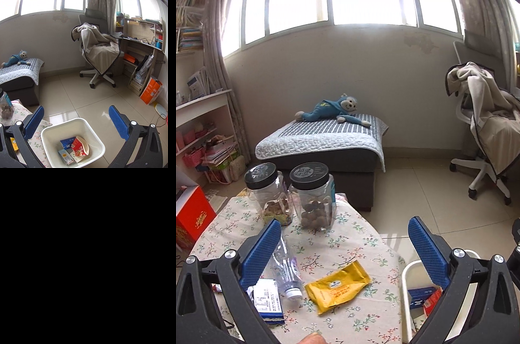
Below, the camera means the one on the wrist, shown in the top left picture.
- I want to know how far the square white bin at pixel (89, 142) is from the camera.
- I'd say 347 millimeters.
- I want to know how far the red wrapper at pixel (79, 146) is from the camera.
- I'd say 357 millimeters.
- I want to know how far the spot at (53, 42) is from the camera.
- I'd say 983 millimeters.
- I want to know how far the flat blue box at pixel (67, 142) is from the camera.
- I'd say 389 millimeters.
